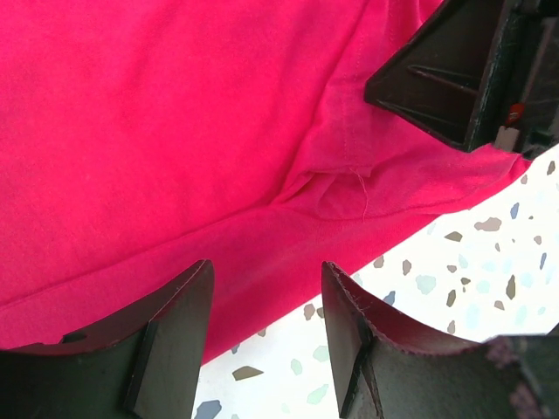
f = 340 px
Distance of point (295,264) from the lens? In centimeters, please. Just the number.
20.5
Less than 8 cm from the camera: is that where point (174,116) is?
no
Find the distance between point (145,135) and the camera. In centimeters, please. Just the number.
17.9
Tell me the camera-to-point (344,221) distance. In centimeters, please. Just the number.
21.0
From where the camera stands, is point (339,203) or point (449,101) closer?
point (449,101)
